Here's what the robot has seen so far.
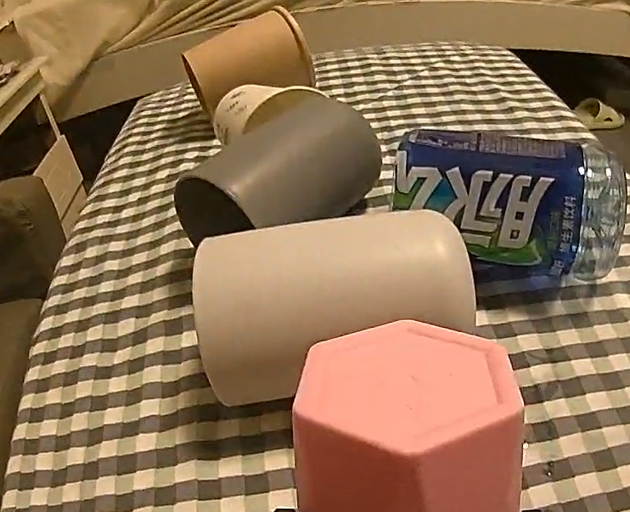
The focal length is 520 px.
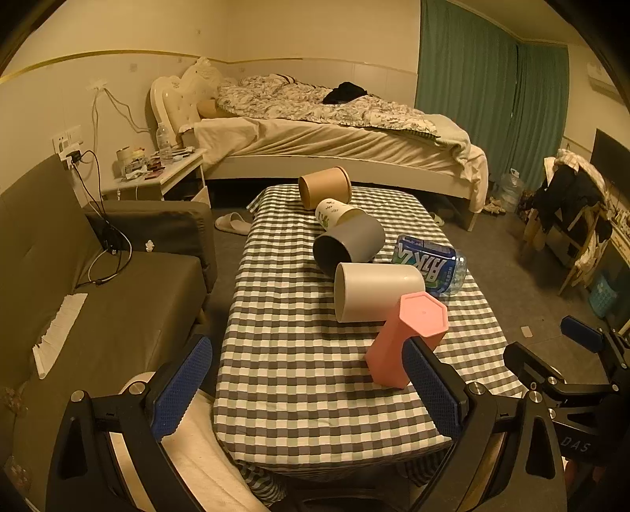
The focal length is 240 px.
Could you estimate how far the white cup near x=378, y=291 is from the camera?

Roughly 25.6 centimeters.

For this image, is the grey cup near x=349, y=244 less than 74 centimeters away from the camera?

Yes

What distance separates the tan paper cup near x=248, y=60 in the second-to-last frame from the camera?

Maybe 39.5 centimeters.

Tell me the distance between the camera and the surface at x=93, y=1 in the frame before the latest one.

115.6 centimeters.

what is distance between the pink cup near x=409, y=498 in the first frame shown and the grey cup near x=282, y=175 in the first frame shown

The distance is about 19.0 centimeters.

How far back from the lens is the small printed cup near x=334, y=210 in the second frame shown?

Approximately 38.8 centimeters.

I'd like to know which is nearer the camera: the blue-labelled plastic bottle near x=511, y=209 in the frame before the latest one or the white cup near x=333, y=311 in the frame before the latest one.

I'd say the white cup.

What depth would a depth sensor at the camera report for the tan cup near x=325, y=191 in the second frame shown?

45.8 centimeters or so.

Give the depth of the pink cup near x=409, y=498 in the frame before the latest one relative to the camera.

I'd say 8.9 centimeters.

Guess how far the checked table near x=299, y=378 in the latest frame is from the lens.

About 23.7 centimeters from the camera.

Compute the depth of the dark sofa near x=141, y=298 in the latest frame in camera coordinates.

Estimated at 55.6 centimeters.

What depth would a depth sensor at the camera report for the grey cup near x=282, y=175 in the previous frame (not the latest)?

About 25.6 centimeters.

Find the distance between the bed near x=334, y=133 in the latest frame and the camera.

Its depth is about 116.9 centimeters.

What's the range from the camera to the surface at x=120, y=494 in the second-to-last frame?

Its depth is about 20.1 centimeters.

